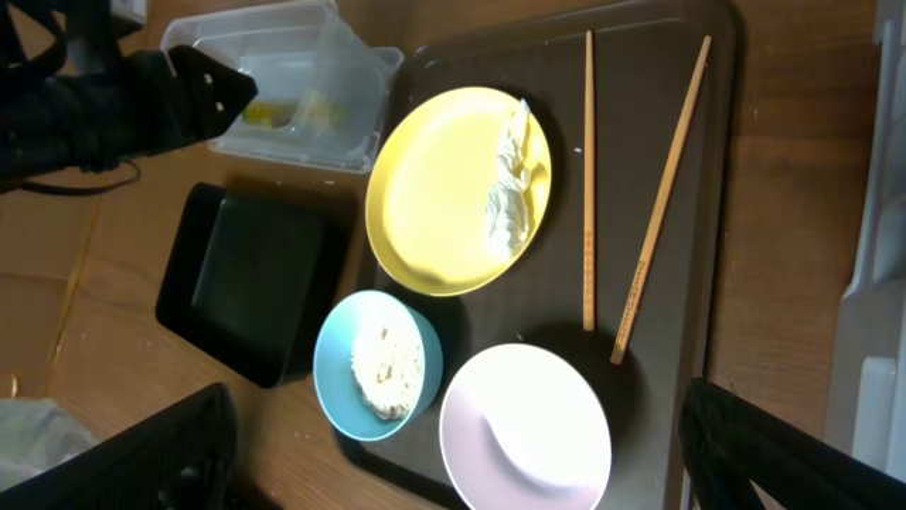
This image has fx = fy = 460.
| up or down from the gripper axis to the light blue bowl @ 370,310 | down |
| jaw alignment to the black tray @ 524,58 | right by 6.3 centimetres, up by 5.9 centimetres |
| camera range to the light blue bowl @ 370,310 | 40.7 centimetres |
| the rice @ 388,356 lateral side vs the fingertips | left |
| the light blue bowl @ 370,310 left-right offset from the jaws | left by 7.2 centimetres |
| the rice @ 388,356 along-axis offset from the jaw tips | 25.8 centimetres |
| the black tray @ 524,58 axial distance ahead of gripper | 36.2 centimetres |
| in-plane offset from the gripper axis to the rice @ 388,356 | left by 5.5 centimetres, down by 18.0 centimetres |
